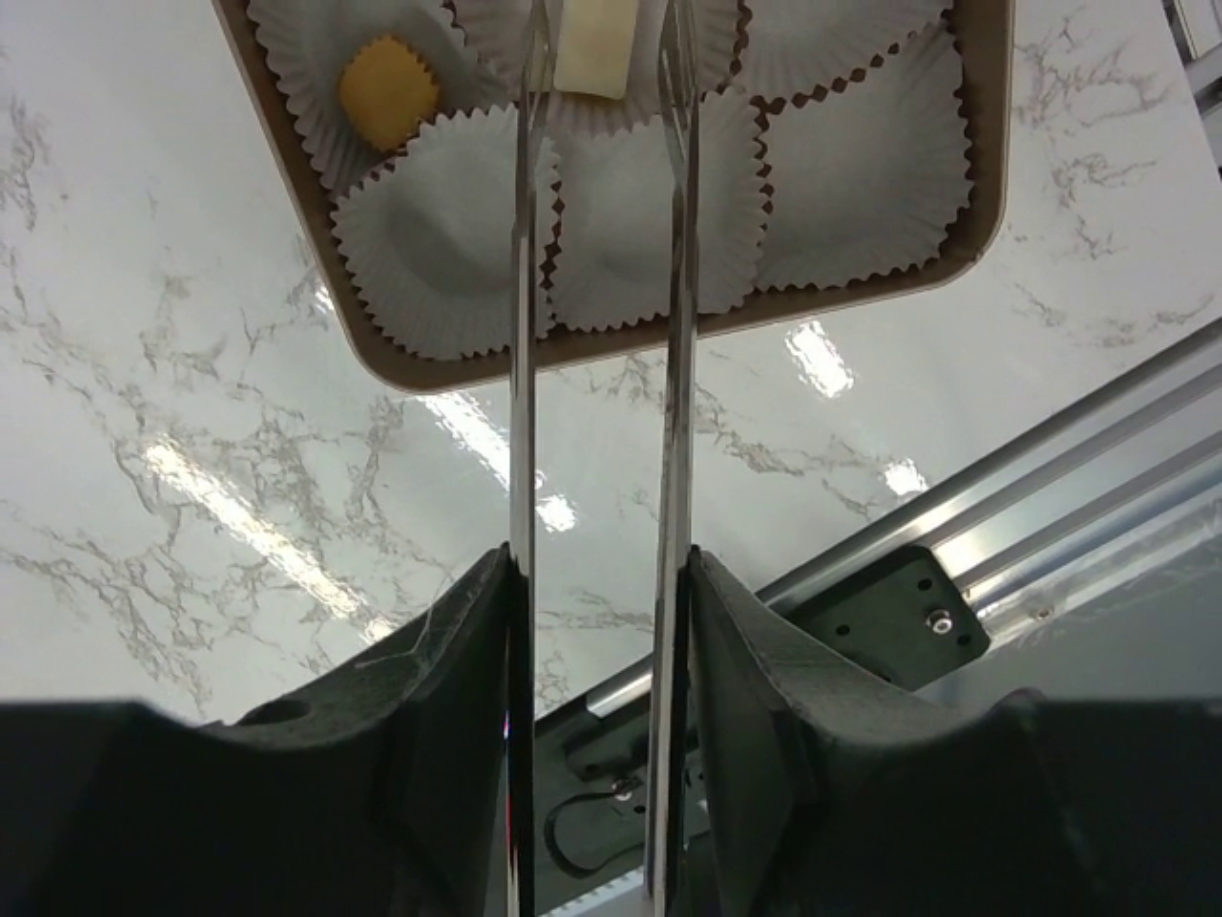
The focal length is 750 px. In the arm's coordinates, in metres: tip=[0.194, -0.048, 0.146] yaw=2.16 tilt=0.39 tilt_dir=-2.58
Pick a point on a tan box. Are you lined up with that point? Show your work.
Tan box: at (562, 344)
Spot straight below the gripper: (597, 344)
Gap right in the image ≈ -0.011 m
Gap up in the image ≈ 0.012 m
Image right, in the arm's axes = (cos(yaw), sin(yaw)) = (cos(2.16), sin(2.16)) = (-0.556, 0.831)
Image up, in the arm's axes = (-sin(yaw), cos(yaw)) = (-0.831, -0.556)
Move = gap right × image right + gap up × image up = -0.011 × (-0.556, 0.831) + 0.012 × (-0.831, -0.556) = (-0.004, -0.016) m
Goal = tip + move = (0.194, -0.048) + (-0.004, -0.016) = (0.190, -0.064) m
Distance to move = √((-0.004)² + (-0.016)²) = 0.016 m
Lined up (within 0.02 m)? 0.016 < 0.02, so yes
